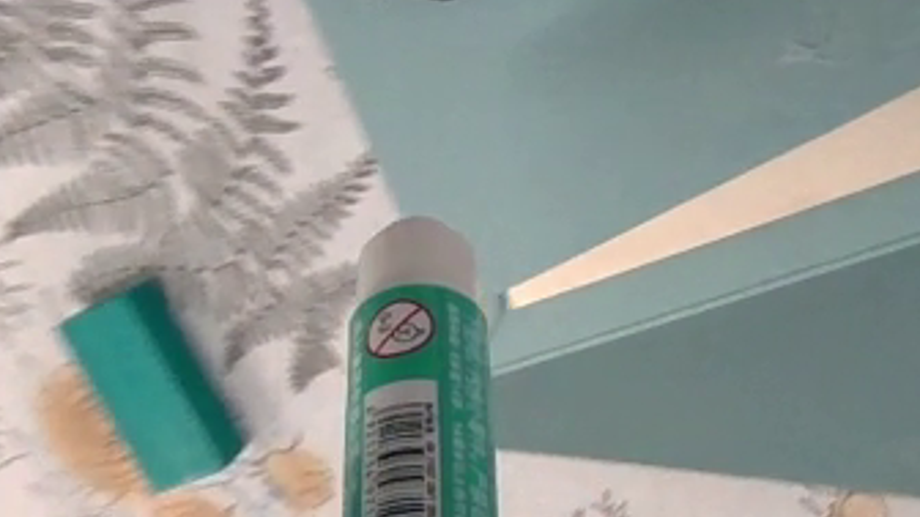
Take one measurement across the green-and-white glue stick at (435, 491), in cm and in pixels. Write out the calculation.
Actual size ≈ 1.8 cm
Opposite edges: (346, 491), (494, 491)
Size in the image = 494 - 346 = 148 px
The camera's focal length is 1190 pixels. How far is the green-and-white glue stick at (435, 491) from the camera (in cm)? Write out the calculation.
Depth = focal length · actual size / size in the image = 1190 · 1.8 / 148 = 14.5 cm
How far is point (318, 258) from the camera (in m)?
0.276
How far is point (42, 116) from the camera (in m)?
0.283
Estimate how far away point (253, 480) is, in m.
0.310
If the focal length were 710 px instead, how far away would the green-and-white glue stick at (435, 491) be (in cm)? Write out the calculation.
Depth = focal length · actual size / size in the image = 710 · 1.8 / 148 = 8.6 cm
